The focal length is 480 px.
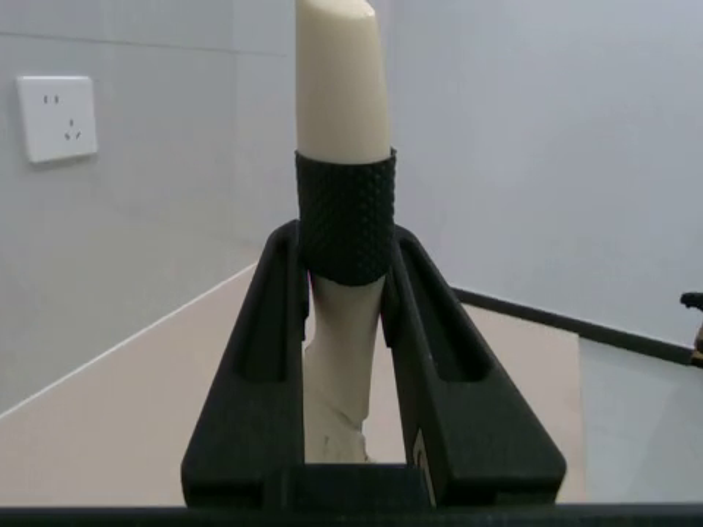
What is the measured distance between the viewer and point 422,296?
10.3 centimetres

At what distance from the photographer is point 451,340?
0.092m

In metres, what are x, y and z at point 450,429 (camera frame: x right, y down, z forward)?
(0.014, 0.024, 0.071)

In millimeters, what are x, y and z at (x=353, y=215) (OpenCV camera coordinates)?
(0, -10, 101)

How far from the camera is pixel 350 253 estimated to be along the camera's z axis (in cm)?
10.3

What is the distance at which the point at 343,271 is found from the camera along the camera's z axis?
0.105m

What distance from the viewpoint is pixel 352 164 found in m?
0.097

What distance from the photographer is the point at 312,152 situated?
10.0 centimetres

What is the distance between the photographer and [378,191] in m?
0.101

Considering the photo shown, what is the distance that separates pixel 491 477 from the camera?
2.58 inches

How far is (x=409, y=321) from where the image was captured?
3.66 inches
